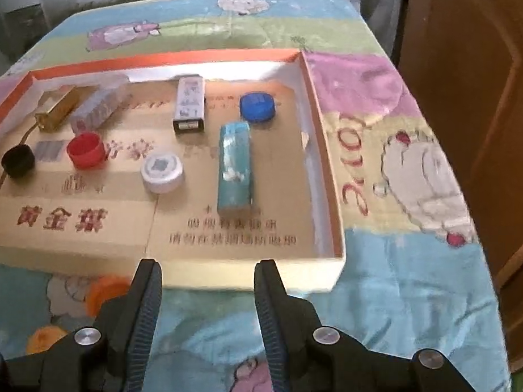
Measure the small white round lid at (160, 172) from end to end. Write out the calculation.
Physical size ≈ 2.9 cm
Edge pixels: (142, 175), (183, 170)
Size in pixels = √((183 − 142)² + (175 − 170)²) = 41 px
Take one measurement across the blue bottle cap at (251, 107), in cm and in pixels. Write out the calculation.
Physical size ≈ 3.0 cm
Edge pixels: (239, 107), (275, 107)
Size in pixels = 275 − 239 = 36 px
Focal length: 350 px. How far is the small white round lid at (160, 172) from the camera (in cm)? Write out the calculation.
Depth = focal length × physical size / size in pixels = 350 × 2.9 / 41 = 24.8 cm
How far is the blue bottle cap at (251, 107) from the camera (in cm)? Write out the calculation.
Depth = focal length × physical size / size in pixels = 350 × 3.0 / 36 = 29.2 cm
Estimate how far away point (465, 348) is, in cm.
14.1
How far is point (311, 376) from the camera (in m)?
0.07
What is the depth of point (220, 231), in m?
0.22
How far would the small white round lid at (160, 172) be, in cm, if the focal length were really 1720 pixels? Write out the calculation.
Depth = focal length × physical size / size in pixels = 1720 × 2.9 / 41 = 121.7 cm
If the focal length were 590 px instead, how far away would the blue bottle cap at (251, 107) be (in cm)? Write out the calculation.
Depth = focal length × physical size / size in pixels = 590 × 3.0 / 36 = 49.2 cm
